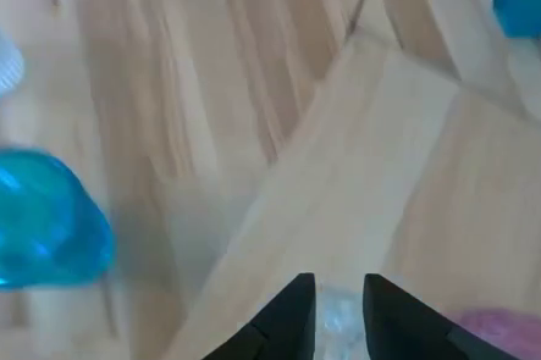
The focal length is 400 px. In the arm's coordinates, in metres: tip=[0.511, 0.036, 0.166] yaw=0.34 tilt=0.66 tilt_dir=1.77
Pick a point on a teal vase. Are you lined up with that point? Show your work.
Teal vase: at (16, 233)
Spot straight below the gripper: (297, 325)
Offset right in the image ≈ -0.133 m
Offset up in the image ≈ 0.033 m
Image right, in the arm's axes = (cos(yaw), sin(yaw)) = (cos(0.34), sin(0.34)) = (0.943, 0.333)
Image up, in the arm's axes = (-sin(yaw), cos(yaw)) = (-0.333, 0.943)
Move = offset right × image right + offset up × image up = -0.133 × (0.943, 0.333) + 0.033 × (-0.333, 0.943) = (-0.136, -0.013) m
New position = tip + move = (0.511, 0.036) + (-0.136, -0.013) = (0.375, 0.023) m
Distance to move = √((-0.136)² + (-0.013)²) = 0.137 m
Lined up (within 0.02 m)? 0.137 ≥ 0.02, so no
